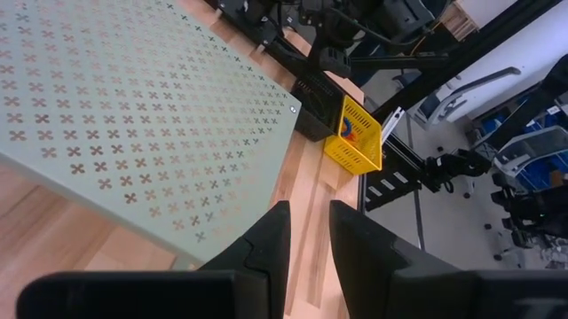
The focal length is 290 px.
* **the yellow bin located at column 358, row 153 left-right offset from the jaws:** Right by 12cm
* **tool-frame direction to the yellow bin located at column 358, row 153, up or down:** Down
